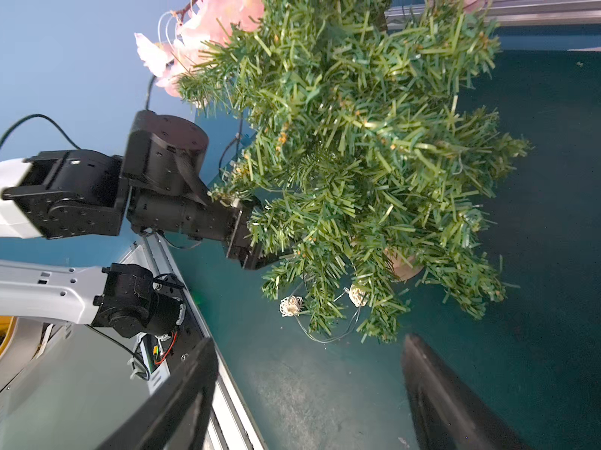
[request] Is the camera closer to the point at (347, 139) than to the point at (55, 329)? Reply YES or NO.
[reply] YES
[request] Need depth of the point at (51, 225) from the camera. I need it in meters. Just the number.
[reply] 0.262
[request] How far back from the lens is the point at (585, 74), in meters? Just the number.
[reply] 0.375
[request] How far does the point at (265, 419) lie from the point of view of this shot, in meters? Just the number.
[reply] 0.350
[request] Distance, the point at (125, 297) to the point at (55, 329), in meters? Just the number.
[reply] 0.505
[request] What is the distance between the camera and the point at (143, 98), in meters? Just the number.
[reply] 0.580
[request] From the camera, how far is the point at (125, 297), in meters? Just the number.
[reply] 0.391
